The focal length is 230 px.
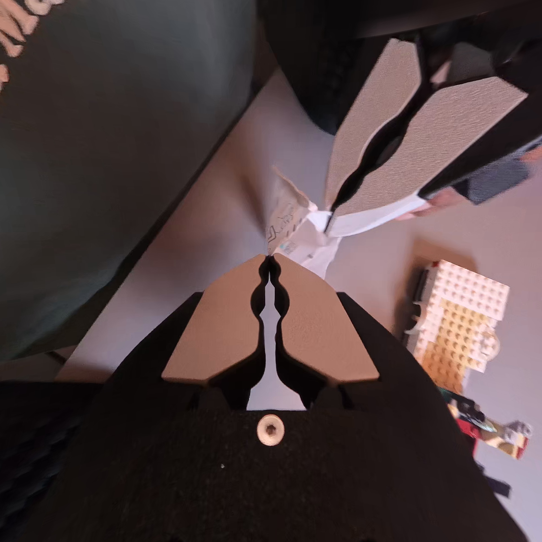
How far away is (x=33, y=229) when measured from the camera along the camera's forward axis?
0.127 metres

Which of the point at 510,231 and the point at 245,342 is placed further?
the point at 510,231

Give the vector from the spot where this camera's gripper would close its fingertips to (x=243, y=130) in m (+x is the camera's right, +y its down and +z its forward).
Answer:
(-0.028, -0.136, 0.089)

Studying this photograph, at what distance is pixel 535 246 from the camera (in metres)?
0.234

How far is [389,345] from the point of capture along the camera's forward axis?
73mm

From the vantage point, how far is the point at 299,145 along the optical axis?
235mm

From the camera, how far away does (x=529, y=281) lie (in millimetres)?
229

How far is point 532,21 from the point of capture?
0.071 meters

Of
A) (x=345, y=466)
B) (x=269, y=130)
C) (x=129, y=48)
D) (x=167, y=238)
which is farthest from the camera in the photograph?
(x=269, y=130)

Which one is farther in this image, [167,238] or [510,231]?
[510,231]

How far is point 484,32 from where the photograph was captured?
8.2 centimetres

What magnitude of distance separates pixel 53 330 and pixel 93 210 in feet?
0.379

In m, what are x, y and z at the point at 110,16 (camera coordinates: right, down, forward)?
(-0.082, -0.129, 0.116)

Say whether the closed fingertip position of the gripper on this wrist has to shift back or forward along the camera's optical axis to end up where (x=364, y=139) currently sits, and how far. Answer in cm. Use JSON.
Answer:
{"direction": "back", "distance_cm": 3.0}

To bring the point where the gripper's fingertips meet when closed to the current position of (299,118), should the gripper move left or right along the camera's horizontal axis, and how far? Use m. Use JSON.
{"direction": "right", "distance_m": 0.030}

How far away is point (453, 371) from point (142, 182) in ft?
0.974

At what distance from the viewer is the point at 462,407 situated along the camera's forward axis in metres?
0.161

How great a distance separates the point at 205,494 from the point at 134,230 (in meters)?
0.194

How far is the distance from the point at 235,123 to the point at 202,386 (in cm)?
25.5

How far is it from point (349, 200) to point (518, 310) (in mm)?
240

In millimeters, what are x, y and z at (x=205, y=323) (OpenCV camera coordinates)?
(-23, 19, 81)

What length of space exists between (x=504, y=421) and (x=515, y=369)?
4.9 centimetres

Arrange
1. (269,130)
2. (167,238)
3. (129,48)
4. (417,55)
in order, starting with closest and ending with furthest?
(417,55) → (129,48) → (167,238) → (269,130)

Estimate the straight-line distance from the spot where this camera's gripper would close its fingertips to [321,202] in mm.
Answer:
115

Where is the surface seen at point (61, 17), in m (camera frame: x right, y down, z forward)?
(-0.095, -0.114, 0.102)

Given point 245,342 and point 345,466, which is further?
point 245,342

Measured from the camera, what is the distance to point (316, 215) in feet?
0.419
